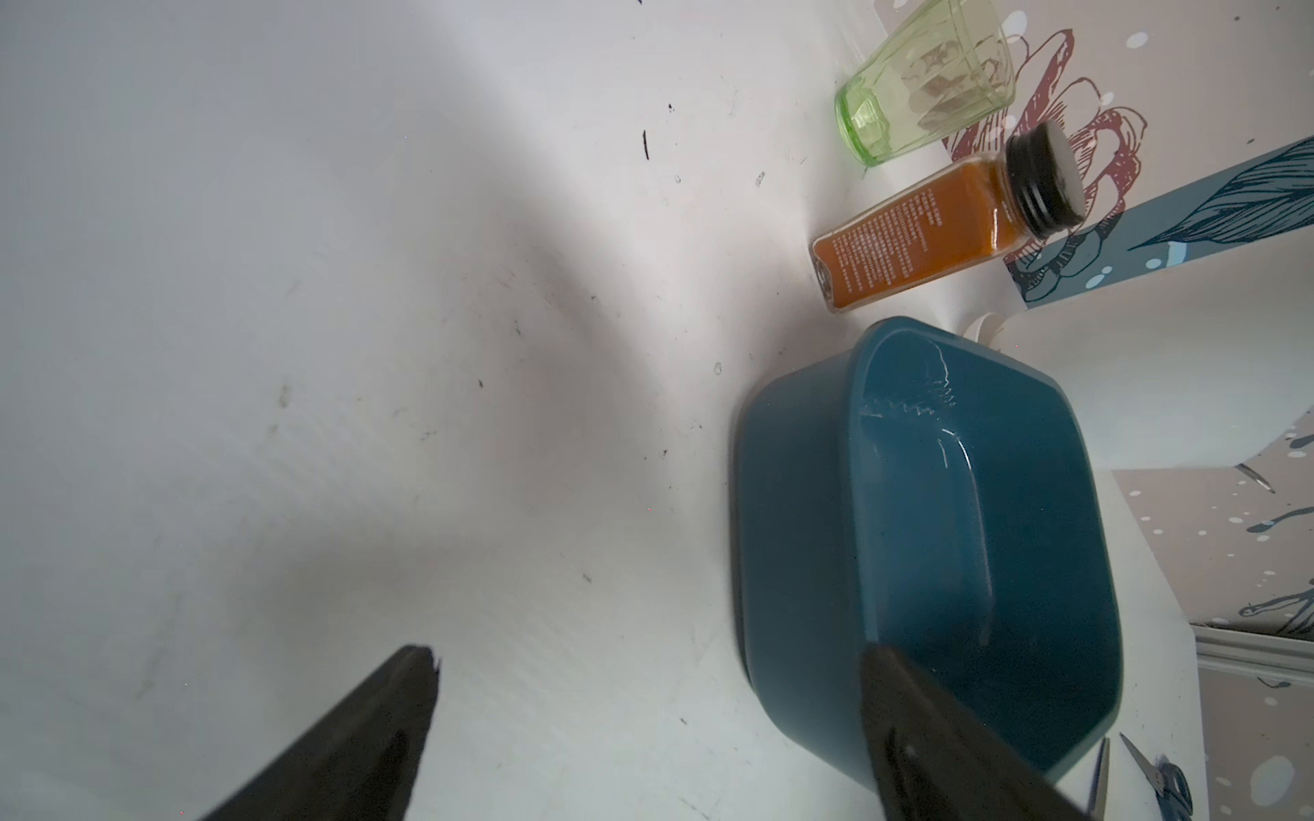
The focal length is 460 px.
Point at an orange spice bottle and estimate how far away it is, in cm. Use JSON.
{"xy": [1010, 195], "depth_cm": 19.0}
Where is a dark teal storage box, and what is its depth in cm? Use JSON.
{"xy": [924, 534], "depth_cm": 25.8}
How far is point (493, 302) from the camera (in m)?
0.153
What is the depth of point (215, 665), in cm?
10.3
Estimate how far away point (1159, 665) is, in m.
0.530
